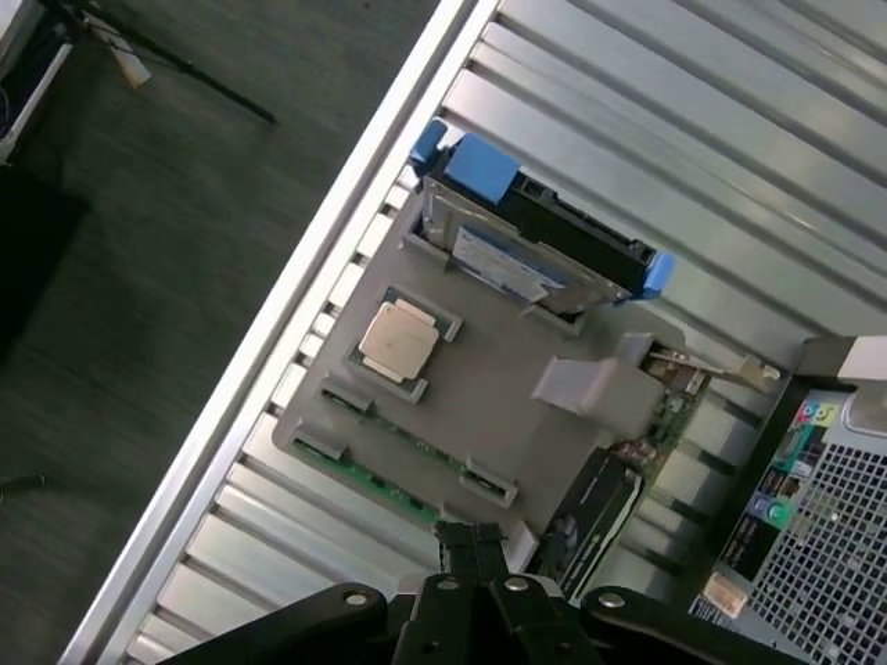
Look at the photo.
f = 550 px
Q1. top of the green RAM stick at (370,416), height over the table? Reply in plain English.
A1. It reaches 30 millimeters.

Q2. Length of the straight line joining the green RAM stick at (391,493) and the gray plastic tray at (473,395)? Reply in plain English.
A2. That's roughly 84 millimeters.

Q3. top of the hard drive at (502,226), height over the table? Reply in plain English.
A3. Its top is 161 millimeters up.

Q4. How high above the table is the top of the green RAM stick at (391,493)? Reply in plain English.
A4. Its top is 34 millimeters up.

